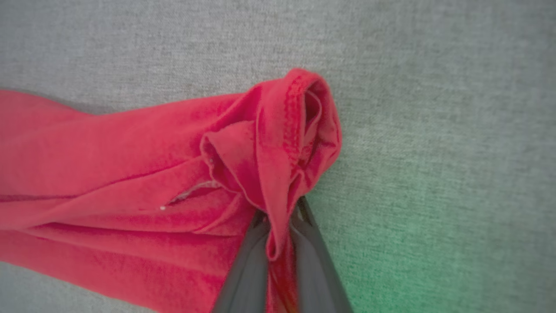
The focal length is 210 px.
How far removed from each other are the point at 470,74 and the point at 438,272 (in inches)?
3.09

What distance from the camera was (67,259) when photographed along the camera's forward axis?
4.45 inches

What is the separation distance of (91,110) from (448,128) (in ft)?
0.564

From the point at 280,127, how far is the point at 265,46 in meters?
0.045

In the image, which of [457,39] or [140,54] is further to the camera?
[140,54]

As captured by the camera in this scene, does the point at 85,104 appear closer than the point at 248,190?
No

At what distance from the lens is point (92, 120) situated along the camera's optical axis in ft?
0.332

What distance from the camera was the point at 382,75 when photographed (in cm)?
8.5

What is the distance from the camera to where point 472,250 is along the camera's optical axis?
7.9cm

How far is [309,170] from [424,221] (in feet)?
0.164

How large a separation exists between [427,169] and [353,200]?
31mm

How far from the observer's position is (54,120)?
109 millimetres

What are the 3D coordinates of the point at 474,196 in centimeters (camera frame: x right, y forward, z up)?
(7.5, 7.9, -1.5)

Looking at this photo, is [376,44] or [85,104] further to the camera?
[85,104]

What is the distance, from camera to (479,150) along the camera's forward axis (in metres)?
0.078

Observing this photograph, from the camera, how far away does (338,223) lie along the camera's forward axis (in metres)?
0.089

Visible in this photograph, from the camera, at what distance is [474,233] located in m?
0.079

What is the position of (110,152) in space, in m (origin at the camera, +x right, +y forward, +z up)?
(-0.077, 0.097, 0.002)

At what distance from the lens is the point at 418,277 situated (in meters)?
0.083

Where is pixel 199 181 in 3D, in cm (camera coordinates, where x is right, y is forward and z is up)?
(-3.3, 9.0, -1.1)

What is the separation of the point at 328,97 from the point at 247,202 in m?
0.052
